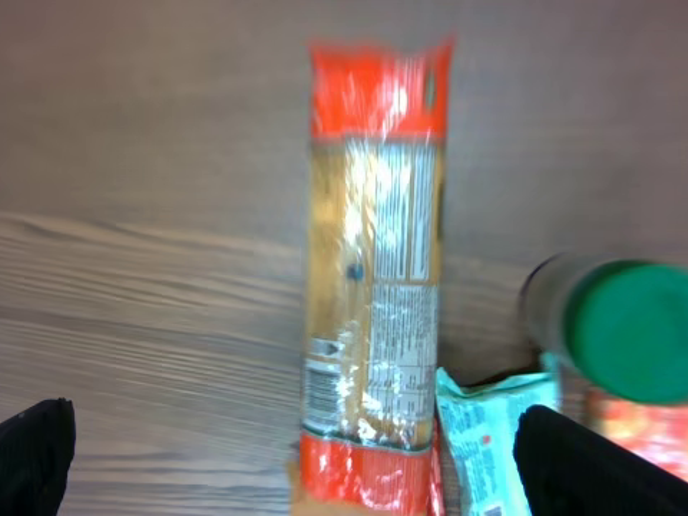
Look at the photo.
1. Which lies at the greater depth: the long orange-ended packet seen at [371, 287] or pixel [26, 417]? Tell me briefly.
The long orange-ended packet seen at [371, 287], by depth.
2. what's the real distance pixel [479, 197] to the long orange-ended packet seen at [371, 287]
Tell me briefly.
9.2 centimeters or so.
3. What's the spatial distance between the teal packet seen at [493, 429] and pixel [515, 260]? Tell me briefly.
Roughly 10.4 centimeters.
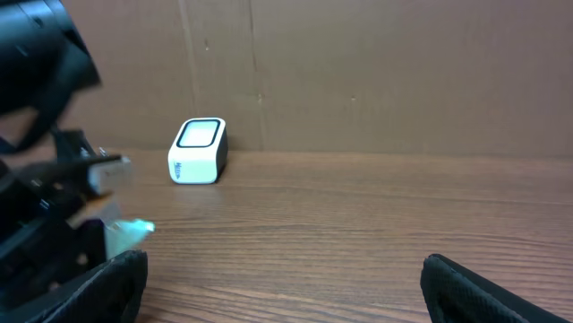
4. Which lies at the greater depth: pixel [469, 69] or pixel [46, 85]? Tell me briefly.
Pixel [469, 69], by depth.
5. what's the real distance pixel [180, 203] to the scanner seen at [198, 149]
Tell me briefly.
10.0 centimeters or so.
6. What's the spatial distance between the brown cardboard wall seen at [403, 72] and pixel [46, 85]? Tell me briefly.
Roughly 52.5 centimeters.
